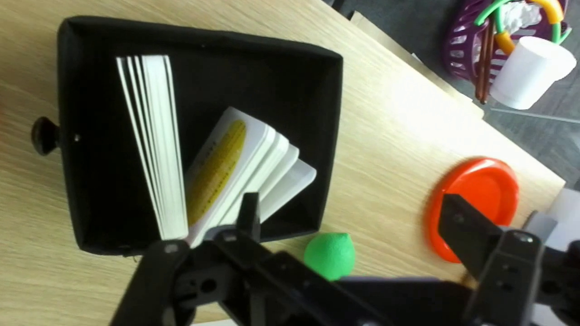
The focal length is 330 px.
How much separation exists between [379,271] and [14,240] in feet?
1.142

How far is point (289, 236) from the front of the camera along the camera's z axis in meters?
0.266

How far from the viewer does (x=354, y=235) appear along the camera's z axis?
362mm

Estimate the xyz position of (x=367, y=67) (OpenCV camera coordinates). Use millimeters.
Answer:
(72, -90, 308)

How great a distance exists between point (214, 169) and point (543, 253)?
0.564ft

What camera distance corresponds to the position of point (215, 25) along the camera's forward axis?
0.831 feet

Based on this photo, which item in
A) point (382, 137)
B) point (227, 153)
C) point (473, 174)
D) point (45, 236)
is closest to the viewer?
point (227, 153)

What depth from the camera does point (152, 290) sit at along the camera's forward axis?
0.292 ft

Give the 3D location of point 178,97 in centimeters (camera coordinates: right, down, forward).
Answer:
(-8.4, -5.1, 25.2)

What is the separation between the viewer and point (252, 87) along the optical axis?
27.0 centimetres

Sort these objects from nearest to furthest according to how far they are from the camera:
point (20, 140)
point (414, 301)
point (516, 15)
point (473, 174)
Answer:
1. point (414, 301)
2. point (20, 140)
3. point (473, 174)
4. point (516, 15)

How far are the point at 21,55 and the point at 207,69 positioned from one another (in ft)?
0.389

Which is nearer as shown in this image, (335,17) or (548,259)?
(548,259)

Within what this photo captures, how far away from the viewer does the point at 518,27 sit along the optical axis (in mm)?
538

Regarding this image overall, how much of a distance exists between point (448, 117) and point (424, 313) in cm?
31.8

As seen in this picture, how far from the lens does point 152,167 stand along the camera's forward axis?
0.529ft

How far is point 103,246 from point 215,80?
0.140m

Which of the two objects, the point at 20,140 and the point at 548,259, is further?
the point at 20,140

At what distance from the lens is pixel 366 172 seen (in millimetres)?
344

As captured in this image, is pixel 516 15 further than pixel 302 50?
Yes

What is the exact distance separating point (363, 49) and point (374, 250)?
0.219 meters

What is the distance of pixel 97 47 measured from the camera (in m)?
0.224

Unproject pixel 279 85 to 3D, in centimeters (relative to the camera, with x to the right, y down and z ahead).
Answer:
(-0.8, -6.6, 27.7)
